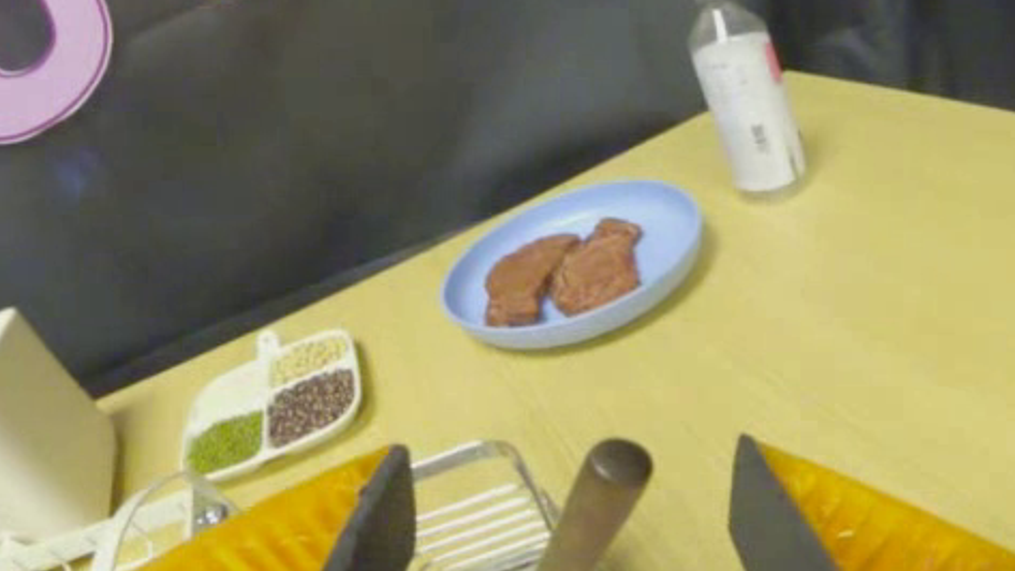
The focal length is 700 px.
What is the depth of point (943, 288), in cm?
36.7
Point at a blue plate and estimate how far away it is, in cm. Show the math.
Pixel: (651, 202)
Endpoints: (445, 310), (703, 223)
Size in pixels = √((703 − 445)² + (310 − 223)²) = 272 px
Real size ≈ 20.9 cm
Depth = focal length × real size / size in pixels = 700 × 20.9 / 272 = 53.8 cm
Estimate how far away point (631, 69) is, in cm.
83.2
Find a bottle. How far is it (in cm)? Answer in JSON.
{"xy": [737, 59], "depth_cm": 49.7}
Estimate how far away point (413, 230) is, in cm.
82.3
